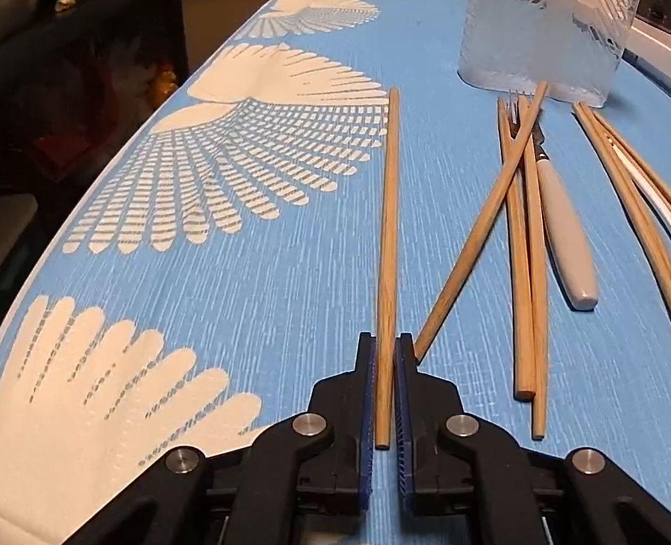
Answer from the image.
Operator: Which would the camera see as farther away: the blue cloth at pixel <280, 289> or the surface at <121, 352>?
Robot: blue cloth at pixel <280, 289>
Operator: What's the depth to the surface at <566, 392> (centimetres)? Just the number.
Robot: 11.5
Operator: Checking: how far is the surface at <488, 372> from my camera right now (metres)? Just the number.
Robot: 0.123
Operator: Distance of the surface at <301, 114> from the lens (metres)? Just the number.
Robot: 0.244
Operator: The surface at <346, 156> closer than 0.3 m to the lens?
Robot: Yes.
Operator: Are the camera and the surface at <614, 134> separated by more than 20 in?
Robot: No.
